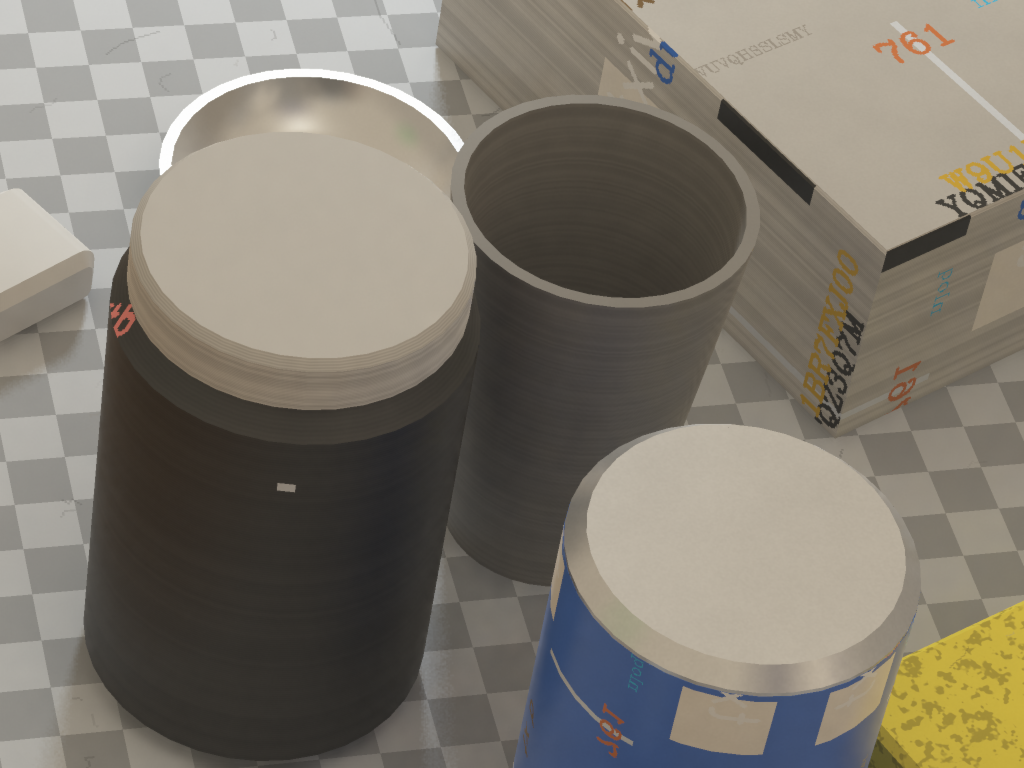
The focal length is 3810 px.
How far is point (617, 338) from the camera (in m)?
0.836
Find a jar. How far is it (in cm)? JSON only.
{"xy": [278, 443], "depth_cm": 77.9}
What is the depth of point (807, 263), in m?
0.937
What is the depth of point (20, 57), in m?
1.016
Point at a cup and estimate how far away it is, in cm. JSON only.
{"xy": [571, 350], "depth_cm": 84.0}
